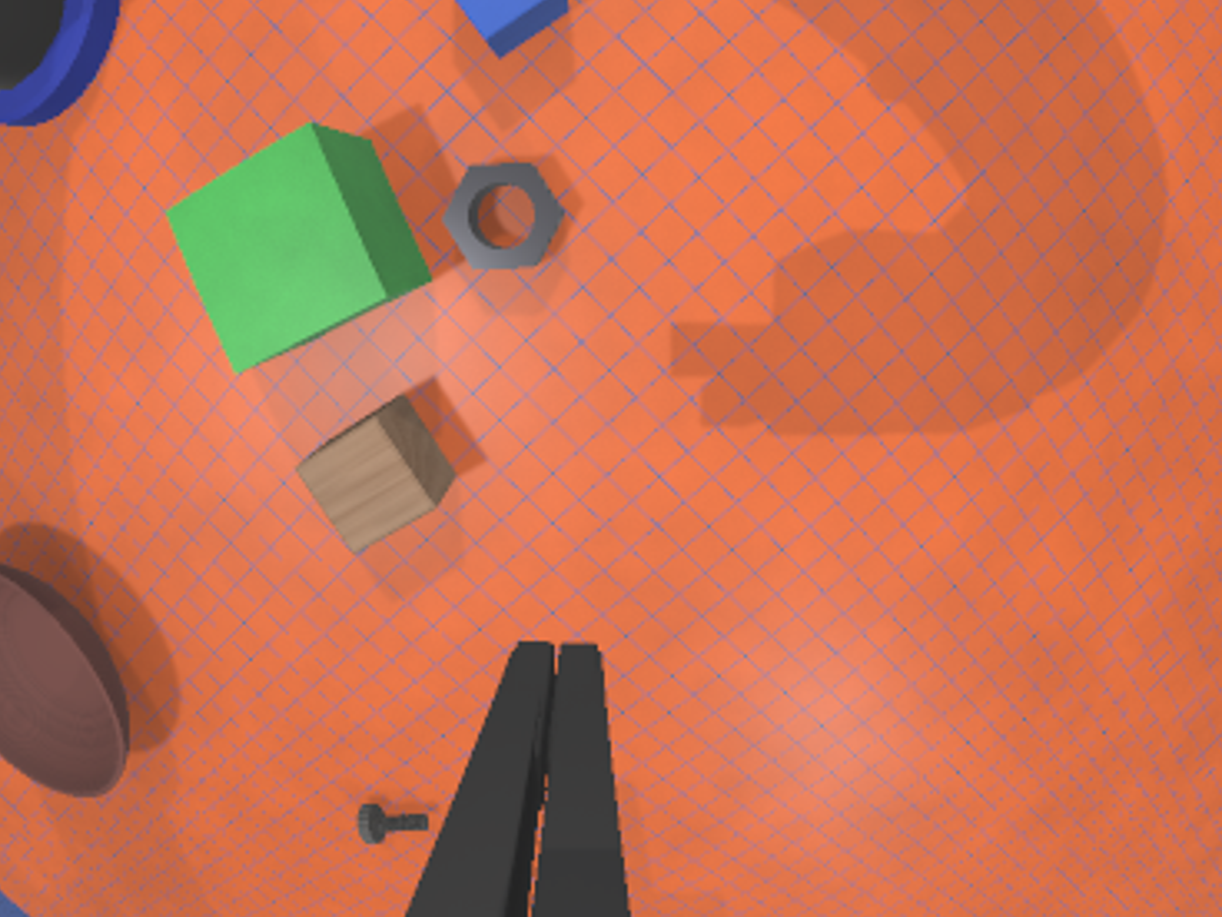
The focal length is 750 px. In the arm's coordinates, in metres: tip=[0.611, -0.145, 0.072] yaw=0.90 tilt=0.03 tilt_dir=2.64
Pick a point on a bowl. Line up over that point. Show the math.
Bowl: pixel (31, 676)
Going straight down, the gripper lands at: (584, 464)
Gap right in the picture ≈ -0.283 m
Gap up in the picture ≈ -0.126 m
Picture right, in the arm's axes = (cos(yaw), sin(yaw)) = (cos(0.90), sin(0.90)) = (0.622, 0.783)
Picture up, in the arm's axes = (-sin(yaw), cos(yaw)) = (-0.783, 0.622)
Move = gap right × picture right + gap up × picture up = -0.283 × (0.622, 0.783) + (-0.126) × (-0.783, 0.622) = (-0.077, -0.300) m
Target = tip + move = (0.611, -0.145) + (-0.077, -0.300) = (0.534, -0.445) m
Distance to move = √((-0.077)² + (-0.300)²) = 0.310 m
Lined up before the move (within 0.02 m)? 0.310 ≥ 0.02, so no
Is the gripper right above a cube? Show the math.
Cube: pixel (376, 473)
Going straight down, the gripper lands at: (584, 464)
Gap right in the picture ≈ -0.062 m
Gap up in the picture ≈ 0.007 m
Picture right, in the arm's axes = (cos(yaw), sin(yaw)) = (cos(0.90), sin(0.90)) = (0.622, 0.783)
Picture up, in the arm's axes = (-sin(yaw), cos(yaw)) = (-0.783, 0.622)
Move = gap right × picture right + gap up × picture up = -0.062 × (0.622, 0.783) + 0.007 × (-0.783, 0.622) = (-0.044, -0.044) m
Target = tip + move = (0.611, -0.145) + (-0.044, -0.044) = (0.567, -0.189) m
Distance to move = √((-0.044)² + (-0.044)²) = 0.062 m
Lined up (within 0.02 m)? 0.062 ≥ 0.02, so no
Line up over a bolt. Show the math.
Bolt: pixel (383, 818)
Going straight down, the gripper lands at: (584, 464)
Gap right in the picture ≈ -0.089 m
Gap up in the picture ≈ -0.168 m
Picture right, in the arm's axes = (cos(yaw), sin(yaw)) = (cos(0.90), sin(0.90)) = (0.622, 0.783)
Picture up, in the arm's axes = (-sin(yaw), cos(yaw)) = (-0.783, 0.622)
Move = gap right × picture right + gap up × picture up = -0.089 × (0.622, 0.783) + (-0.168) × (-0.783, 0.622) = (0.076, -0.174) m
Target = tip + move = (0.611, -0.145) + (0.076, -0.174) = (0.687, -0.319) m
Distance to move = √(0.076² + (-0.174)²) = 0.190 m
Lined up before the move (within 0.02 m)? 0.190 ≥ 0.02, so no
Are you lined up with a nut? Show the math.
Nut: pixel (466, 217)
Going straight down, the gripper lands at: (584, 464)
Gap right in the picture ≈ -0.034 m
Gap up in the picture ≈ 0.084 m
Picture right, in the arm's axes = (cos(yaw), sin(yaw)) = (cos(0.90), sin(0.90)) = (0.622, 0.783)
Picture up, in the arm's axes = (-sin(yaw), cos(yaw)) = (-0.783, 0.622)
Move = gap right × picture right + gap up × picture up = -0.034 × (0.622, 0.783) + 0.084 × (-0.783, 0.622) = (-0.087, 0.026) m
Target = tip + move = (0.611, -0.145) + (-0.087, 0.026) = (0.524, -0.119) m
Distance to move = √((-0.087)² + 0.026²) = 0.091 m
Lined up (within 0.02 m)? 0.091 ≥ 0.02, so no
